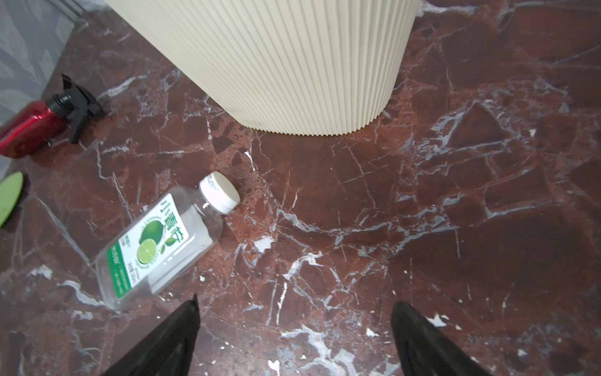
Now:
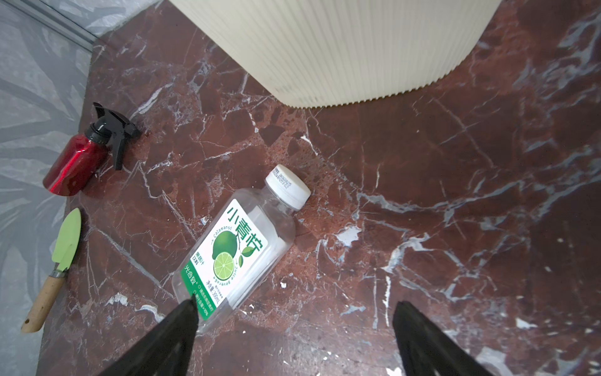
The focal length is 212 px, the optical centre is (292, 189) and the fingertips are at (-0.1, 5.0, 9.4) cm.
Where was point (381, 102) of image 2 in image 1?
[311, 139]
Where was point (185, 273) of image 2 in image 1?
[110, 252]
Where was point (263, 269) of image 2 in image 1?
[183, 260]
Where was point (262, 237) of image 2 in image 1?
[184, 231]
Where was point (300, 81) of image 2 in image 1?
[243, 107]
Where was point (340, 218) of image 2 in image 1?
[260, 228]
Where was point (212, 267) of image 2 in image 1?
[136, 251]
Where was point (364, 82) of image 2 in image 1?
[296, 121]
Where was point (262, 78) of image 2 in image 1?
[214, 96]
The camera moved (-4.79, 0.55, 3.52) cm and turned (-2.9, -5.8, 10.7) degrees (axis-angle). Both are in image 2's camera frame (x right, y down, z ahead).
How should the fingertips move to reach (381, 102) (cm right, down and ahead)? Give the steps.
In image 1: (311, 139)
Lens distortion: small
Corrected for the turn = (311, 139) rotated by (2.9, 5.8, -10.7) degrees = (322, 122)
Shift in x = 322 - 381 = -59 px
Pixels from centre = 322 - 292 = 30 px
Depth = (focal length * move right - pixels from centre * move ahead) / shift = (212 * (-4.79) - 30 * 3.52) / (-59) = (-1015.48 - 105.6) / (-59) = -1121.08 / (-59) = 19.0 cm
Right of the camera ~ 8.0 cm
Down from the camera ~ -7.3 cm
Offset = (right, down, depth) - fingertips = (8.0, -7.3, 19.0) - (-0.1, 5.0, 9.4) = (8.1, -12.3, 9.6) cm
Is that point where the fingertips would close? no
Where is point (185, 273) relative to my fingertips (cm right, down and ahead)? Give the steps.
In image 1: (110, 252)
Lens distortion: small
Corrected for the turn = (110, 252) rotated by (2.9, 5.8, -10.7) degrees = (159, 264)
Shift in x = 159 - 185 = -26 px
Pixels from centre = 159 - 292 = -133 px
Depth = (focal length * move right - pixels from centre * move ahead) / shift = (212 * (-4.79) - (-133) * 3.52) / (-26) = (-1015.48 - (-468.16)) / (-26) = -547.32 / (-26) = 21.1 cm
Right of the camera ~ -10.6 cm
Down from the camera ~ 7.9 cm
Offset = (right, down, depth) - fingertips = (-10.6, 7.9, 21.1) - (-0.1, 5.0, 9.4) = (-10.5, 2.9, 11.7) cm
Is that point where the fingertips would close? no
